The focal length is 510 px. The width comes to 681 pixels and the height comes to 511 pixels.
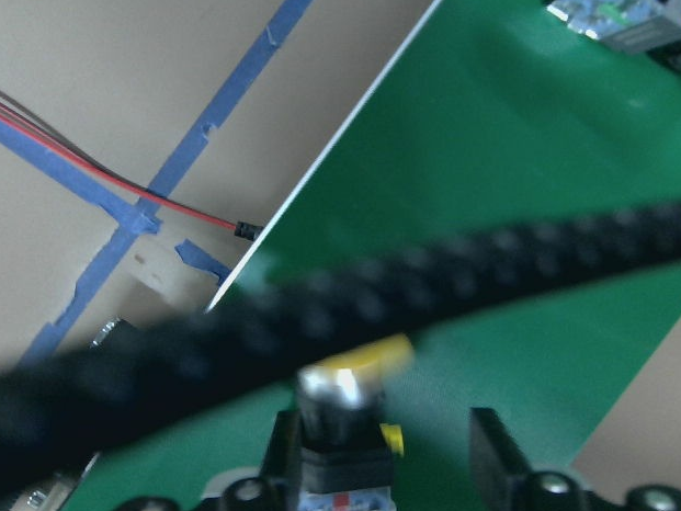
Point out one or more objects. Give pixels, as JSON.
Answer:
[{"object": "blurred black cable", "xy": [429, 279]}]

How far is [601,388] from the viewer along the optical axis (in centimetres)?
20.2

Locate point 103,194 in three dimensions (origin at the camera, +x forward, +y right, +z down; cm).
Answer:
(23.2, -10.8, -2.8)

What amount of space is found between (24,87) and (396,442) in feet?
0.705

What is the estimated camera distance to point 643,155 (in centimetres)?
19.2

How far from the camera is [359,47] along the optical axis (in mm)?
239

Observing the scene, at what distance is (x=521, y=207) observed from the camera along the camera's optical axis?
186 mm

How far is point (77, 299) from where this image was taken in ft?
0.778

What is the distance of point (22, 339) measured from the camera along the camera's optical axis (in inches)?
9.30

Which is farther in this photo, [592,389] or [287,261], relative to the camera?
[592,389]

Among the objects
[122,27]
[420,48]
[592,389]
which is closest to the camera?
[420,48]

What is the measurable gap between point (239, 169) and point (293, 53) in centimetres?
5.9

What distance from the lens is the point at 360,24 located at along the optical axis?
0.780ft

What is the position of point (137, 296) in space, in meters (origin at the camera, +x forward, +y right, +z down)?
(0.240, -0.096, 0.019)

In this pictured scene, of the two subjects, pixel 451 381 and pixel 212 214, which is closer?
pixel 451 381

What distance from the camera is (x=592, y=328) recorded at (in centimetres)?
19.8

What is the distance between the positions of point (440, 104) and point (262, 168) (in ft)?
0.317

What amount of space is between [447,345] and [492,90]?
0.093 metres
